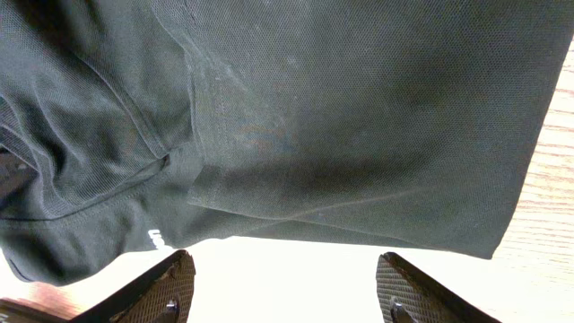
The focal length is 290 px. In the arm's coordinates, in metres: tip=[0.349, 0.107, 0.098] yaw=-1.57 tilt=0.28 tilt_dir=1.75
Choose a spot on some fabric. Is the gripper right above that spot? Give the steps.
Fabric: pixel (301, 120)
Going straight down, the gripper lands at: (327, 150)
Offset right in the picture: about -0.016 m
Offset up in the picture: about 0.017 m
Picture right, in the arm's axes = (cos(yaw), sin(yaw)) = (cos(-1.57), sin(-1.57)) = (0.001, -1.000)
Picture up, in the arm's axes = (-sin(yaw), cos(yaw)) = (1.000, 0.001)
Move = offset right * picture right + offset up * picture up = -0.016 * (0.001, -1.000) + 0.017 * (1.000, 0.001) = (0.017, 0.016) m
Goal = tip + move = (0.349, 0.107) + (0.017, 0.016) = (0.366, 0.123) m
Length of the move = sqrt(0.017^2 + 0.016^2) = 0.023 m
Lined up (within 0.02 m)? 0.023 >= 0.02, so no
